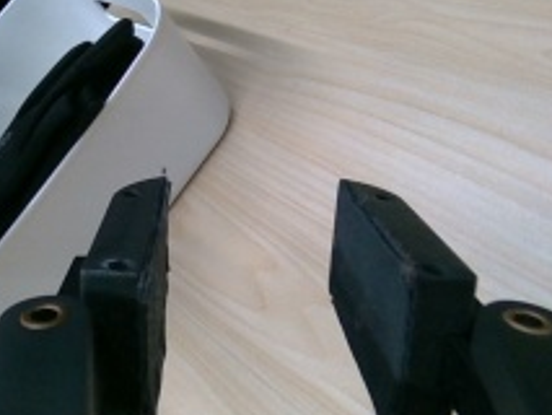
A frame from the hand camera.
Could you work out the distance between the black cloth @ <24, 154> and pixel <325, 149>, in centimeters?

It's about 16.5 centimeters.

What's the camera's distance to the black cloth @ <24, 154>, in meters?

That's 0.269 meters.

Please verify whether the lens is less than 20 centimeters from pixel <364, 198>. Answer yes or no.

yes

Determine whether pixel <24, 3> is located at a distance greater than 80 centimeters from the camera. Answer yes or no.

no

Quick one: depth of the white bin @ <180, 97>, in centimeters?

Depth: 31.9 centimeters.

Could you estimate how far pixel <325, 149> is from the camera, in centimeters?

Pixel <325, 149> sits about 32.8 centimeters away.

